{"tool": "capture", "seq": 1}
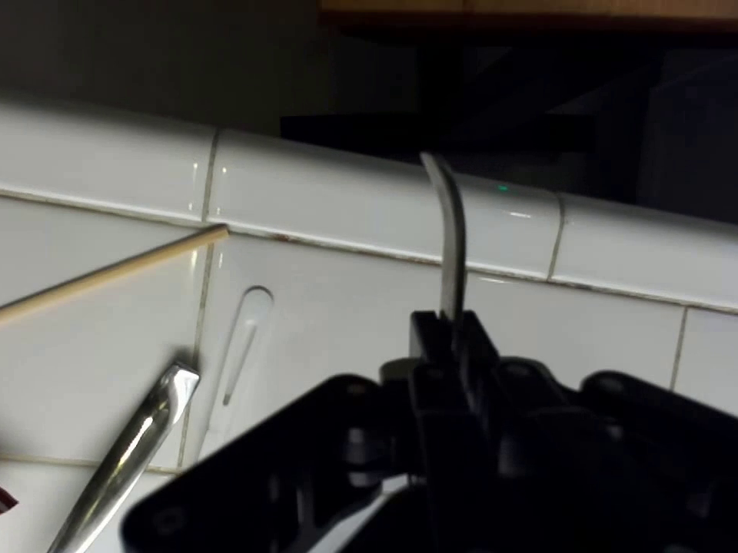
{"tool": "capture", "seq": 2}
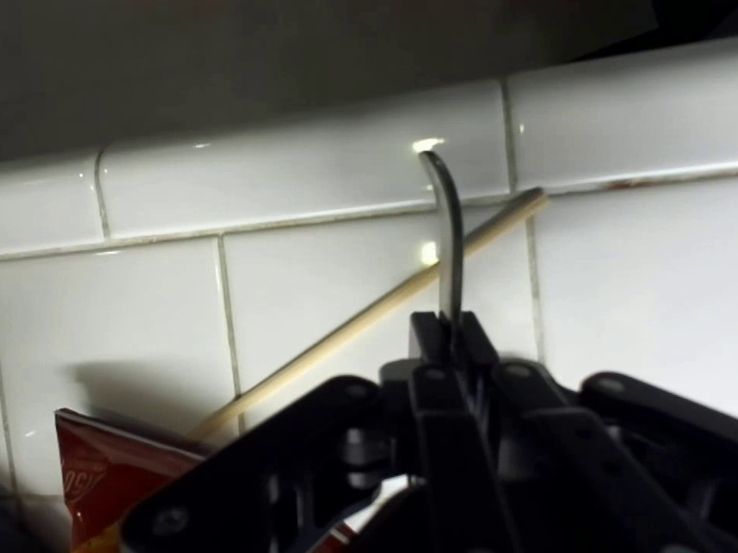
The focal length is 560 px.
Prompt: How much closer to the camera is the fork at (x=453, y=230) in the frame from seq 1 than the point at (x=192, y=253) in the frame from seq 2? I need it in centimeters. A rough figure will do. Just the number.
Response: 5

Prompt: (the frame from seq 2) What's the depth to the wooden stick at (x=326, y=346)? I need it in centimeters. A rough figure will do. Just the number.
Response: 21

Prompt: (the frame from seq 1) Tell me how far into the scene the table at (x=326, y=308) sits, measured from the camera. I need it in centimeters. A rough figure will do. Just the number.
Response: 24

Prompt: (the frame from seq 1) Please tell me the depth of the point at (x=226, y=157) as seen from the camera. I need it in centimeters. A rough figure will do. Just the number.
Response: 23

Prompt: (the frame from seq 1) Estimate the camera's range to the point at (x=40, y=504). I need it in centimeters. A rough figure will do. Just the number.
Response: 23

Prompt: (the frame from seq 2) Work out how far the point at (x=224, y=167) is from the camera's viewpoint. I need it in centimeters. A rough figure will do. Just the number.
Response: 21

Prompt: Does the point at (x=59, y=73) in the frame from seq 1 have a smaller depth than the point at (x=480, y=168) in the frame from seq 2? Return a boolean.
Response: False

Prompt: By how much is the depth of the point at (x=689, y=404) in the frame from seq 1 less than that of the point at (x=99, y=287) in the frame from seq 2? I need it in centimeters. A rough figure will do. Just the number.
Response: 11

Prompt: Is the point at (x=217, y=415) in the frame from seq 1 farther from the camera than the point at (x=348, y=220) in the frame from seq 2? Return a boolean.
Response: True

